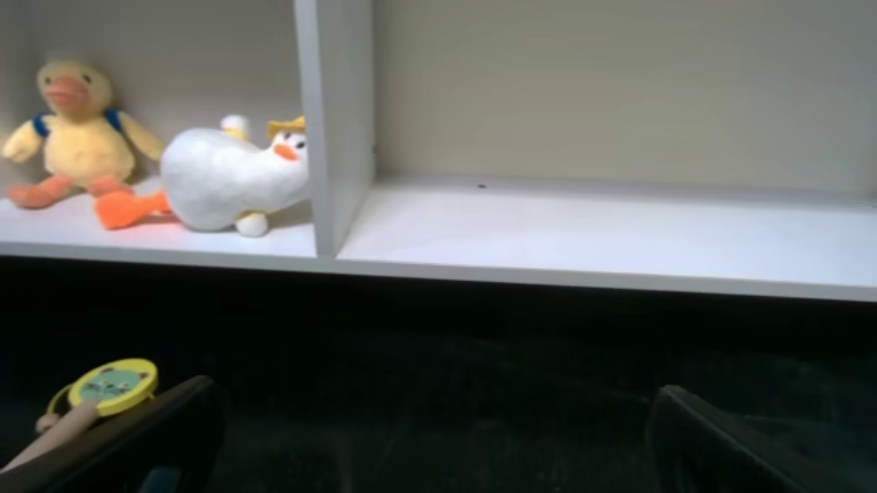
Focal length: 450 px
> Do your fingertips sit right of the white duck plush near column 226, row 180?
Yes
> How should the gripper move sideways to get away from the yellow duck plush near column 69, row 130: to the left or to the right?
right
> In the direction the gripper is pointing, would moving 0.13 m leave the fingertips short of the yellow duck plush near column 69, row 130?
Yes
